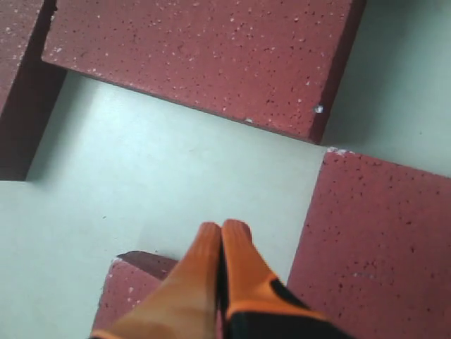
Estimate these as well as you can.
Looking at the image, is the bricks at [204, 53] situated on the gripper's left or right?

Left

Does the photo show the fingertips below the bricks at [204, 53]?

Yes

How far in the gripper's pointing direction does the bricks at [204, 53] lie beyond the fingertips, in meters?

Around 0.148 m

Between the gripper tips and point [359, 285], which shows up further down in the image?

Point [359, 285]

